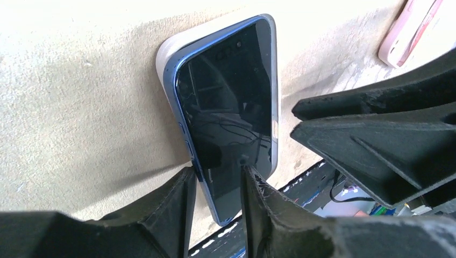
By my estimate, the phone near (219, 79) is 11.7cm from the camera.
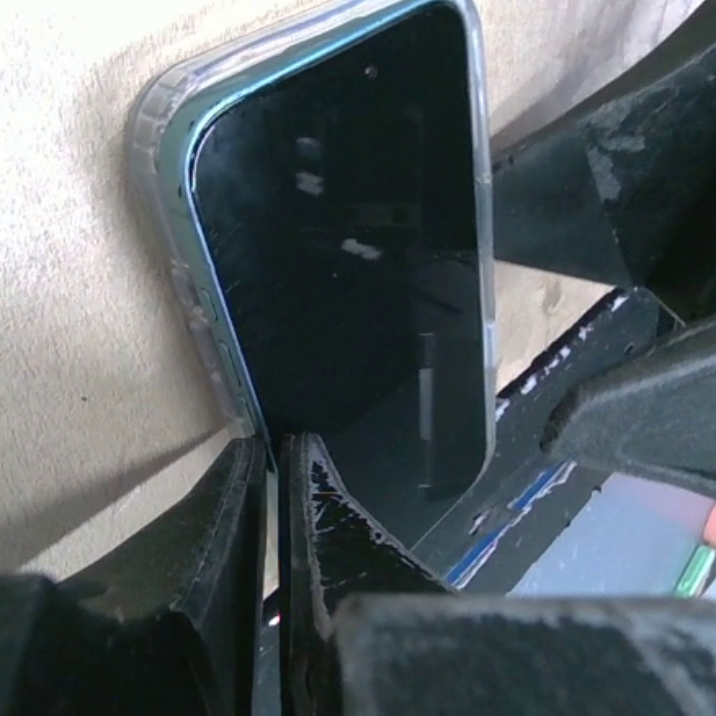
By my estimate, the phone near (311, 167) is 12.4cm from the camera.
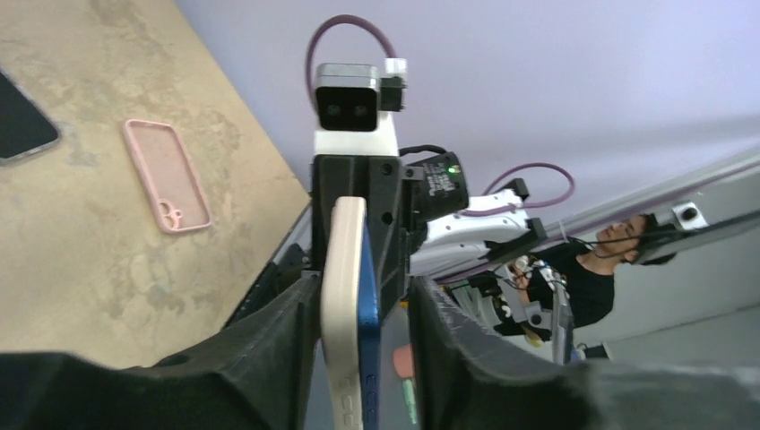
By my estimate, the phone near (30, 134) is 36.4cm from the camera.
